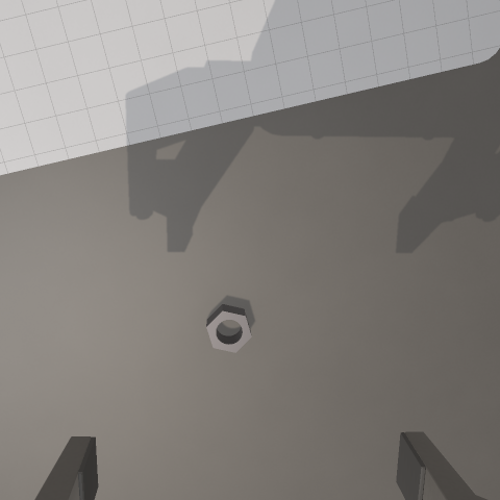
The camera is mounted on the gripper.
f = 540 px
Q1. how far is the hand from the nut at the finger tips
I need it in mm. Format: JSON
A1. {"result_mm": 83}

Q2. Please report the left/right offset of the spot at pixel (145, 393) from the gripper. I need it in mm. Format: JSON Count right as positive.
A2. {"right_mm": -37}

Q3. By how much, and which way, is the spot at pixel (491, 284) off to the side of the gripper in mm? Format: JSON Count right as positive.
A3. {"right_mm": 105}

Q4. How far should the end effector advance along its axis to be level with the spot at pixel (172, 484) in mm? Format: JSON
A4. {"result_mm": 89}

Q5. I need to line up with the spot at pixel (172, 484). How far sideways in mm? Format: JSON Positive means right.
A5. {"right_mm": -27}

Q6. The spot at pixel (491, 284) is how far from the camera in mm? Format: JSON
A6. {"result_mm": 221}

